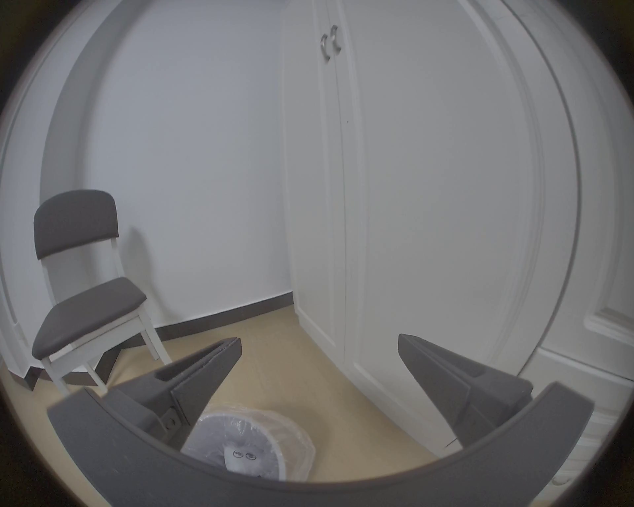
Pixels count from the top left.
Prompt: Quick one: depth of the point at (372, 132)?
A: 50.9 centimetres
B: 27.2 centimetres
C: 14.5 centimetres
D: 95.4 centimetres
Response: B

Prompt: Okay, the point at (361, 390) versus the point at (211, 231): which one's closer to the camera?
A: the point at (211, 231)
B: the point at (361, 390)
Response: B

Prompt: What distance separates the point at (422, 312) from the camera?
A: 7.1 centimetres
B: 26.0 centimetres
C: 13.6 centimetres
Response: B

Prompt: Measure the point at (174, 276) to the point at (372, 132), straight line.
A: 50.7 centimetres
B: 96.3 centimetres
Response: B

Prompt: What's the distance to the point at (174, 276) from the camera position?
A: 14.6 centimetres
B: 6.8 centimetres
C: 68.7 centimetres
D: 31.7 centimetres
Response: C

Prompt: dist the point at (307, 230) to the point at (361, 390)?
A: 38.3 centimetres
B: 25.0 centimetres
C: 89.8 centimetres
D: 58.6 centimetres
Response: D

Prompt: How far into the scene is the point at (307, 230), counting from the camera?
A: 56.8 centimetres
B: 87.9 centimetres
Response: A

